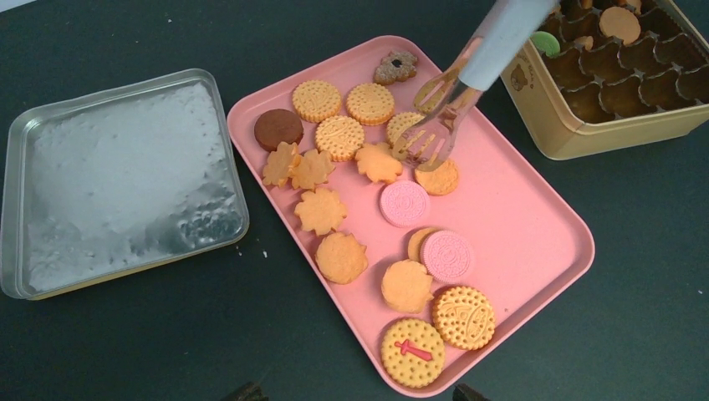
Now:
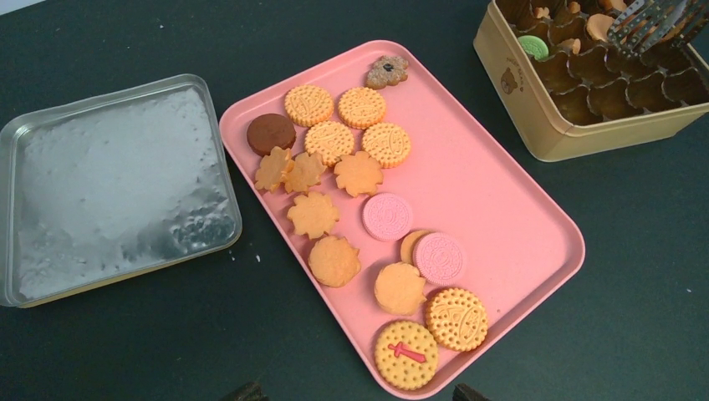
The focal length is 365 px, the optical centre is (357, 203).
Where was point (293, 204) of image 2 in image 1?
[301, 200]
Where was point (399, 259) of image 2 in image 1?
[406, 256]
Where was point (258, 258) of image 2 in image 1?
[265, 254]
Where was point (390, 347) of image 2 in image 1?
[397, 344]
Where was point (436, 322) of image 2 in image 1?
[442, 321]
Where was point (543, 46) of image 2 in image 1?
[554, 42]
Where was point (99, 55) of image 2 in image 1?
[108, 49]
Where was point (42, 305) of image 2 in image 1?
[51, 297]
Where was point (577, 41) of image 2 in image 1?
[589, 38]
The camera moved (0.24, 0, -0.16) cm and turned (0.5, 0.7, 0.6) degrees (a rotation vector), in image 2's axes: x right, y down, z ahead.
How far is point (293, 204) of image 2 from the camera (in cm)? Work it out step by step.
Same point in image 1: (301, 200)
Lens distortion: small
Without the rotation = (301, 200) rotated by (-0.5, -0.7, -0.6) degrees = (296, 204)
Disparity in x = 296 - 293 = 3 px, too small to triangulate
Depth by eye ≈ 31.8 cm
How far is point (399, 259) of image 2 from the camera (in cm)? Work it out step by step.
Same point in image 1: (406, 256)
Lens distortion: small
Without the rotation = (406, 256) rotated by (-0.5, -0.7, -0.6) degrees = (402, 259)
Disparity in x = 402 - 399 = 3 px, too small to triangulate
Depth by eye ≈ 30.7 cm
